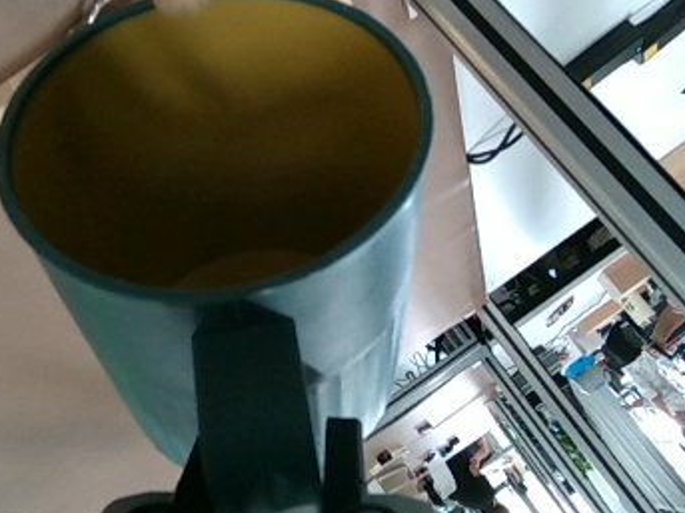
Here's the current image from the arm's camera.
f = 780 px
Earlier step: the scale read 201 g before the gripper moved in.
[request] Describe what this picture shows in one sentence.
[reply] A green cup with a yellowish inside is seen close up above dark gripper fingers, with metal frame bars and a cluttered room with people in the background.
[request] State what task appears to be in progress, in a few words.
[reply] Handling a cup with a gripper
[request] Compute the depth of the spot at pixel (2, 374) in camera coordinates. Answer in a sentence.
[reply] Looking through the camera, the spot at pixel (2, 374) is about 0.754m away.
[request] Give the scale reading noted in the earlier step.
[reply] 201 g
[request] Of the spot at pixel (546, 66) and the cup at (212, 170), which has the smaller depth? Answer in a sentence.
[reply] Between the spot at pixel (546, 66) and the cup at (212, 170), the one more in the foreground is the cup at (212, 170).
